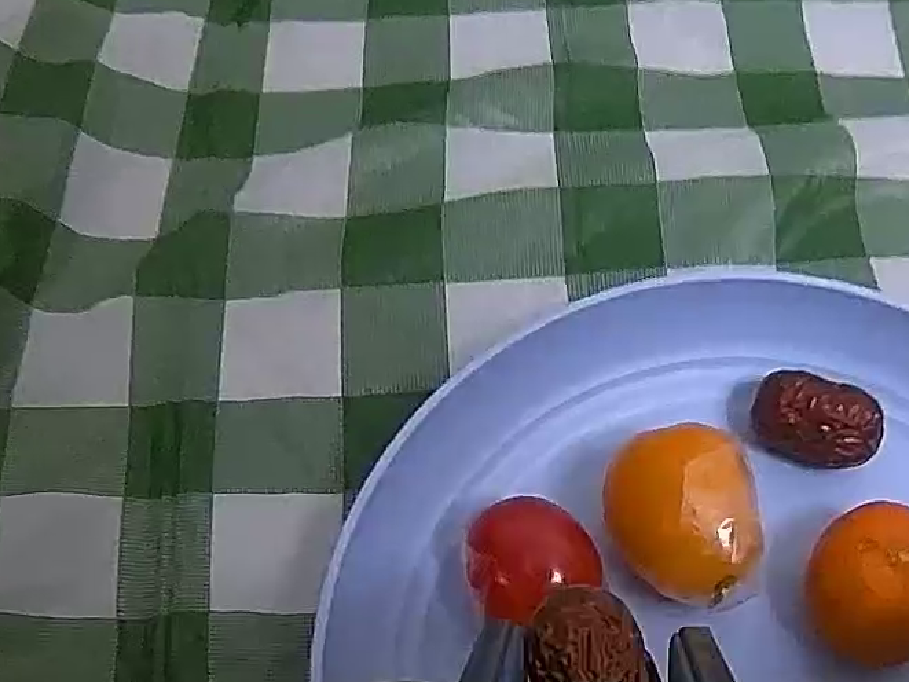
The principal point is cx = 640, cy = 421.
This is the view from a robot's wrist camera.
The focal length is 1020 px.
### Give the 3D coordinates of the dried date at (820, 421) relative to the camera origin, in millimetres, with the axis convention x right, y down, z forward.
[54, 6, 246]

